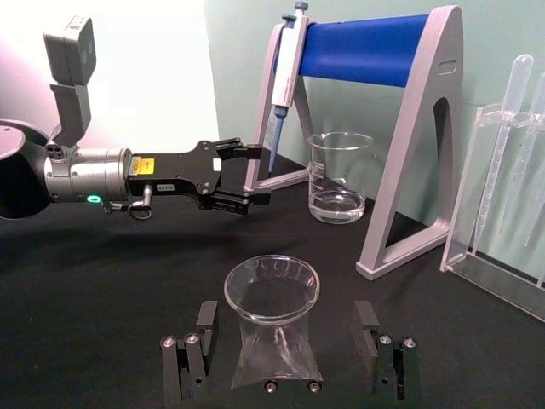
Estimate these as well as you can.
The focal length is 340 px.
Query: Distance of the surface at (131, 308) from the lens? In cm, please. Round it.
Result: 35 cm
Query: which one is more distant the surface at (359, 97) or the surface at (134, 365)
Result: the surface at (359, 97)
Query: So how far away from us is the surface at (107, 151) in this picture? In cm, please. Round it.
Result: 34 cm
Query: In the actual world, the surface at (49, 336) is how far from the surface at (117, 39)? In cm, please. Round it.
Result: 83 cm
